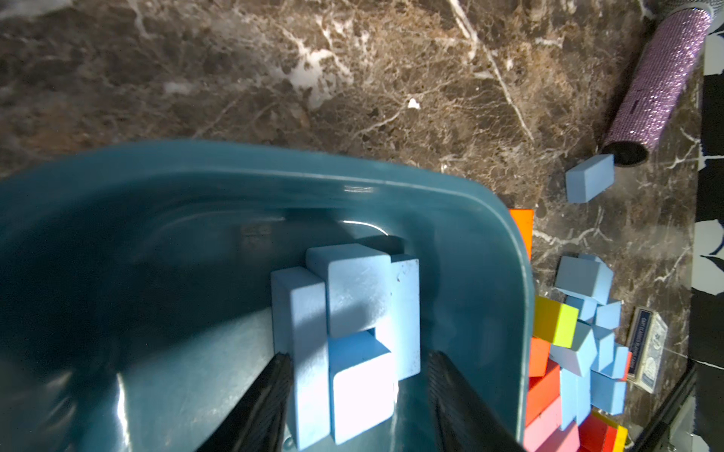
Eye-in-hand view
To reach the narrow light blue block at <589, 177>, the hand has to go right.
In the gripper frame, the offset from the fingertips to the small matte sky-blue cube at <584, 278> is 0.204 meters right, 0.059 meters down and 0.117 meters forward.
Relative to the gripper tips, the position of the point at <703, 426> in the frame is lower.
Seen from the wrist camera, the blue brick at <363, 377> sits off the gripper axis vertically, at 0.017 meters down.
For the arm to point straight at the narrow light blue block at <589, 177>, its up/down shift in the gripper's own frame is 0.015 meters up.
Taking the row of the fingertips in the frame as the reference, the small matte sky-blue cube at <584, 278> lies above it.
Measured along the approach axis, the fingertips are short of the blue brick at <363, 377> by 0.005 meters.
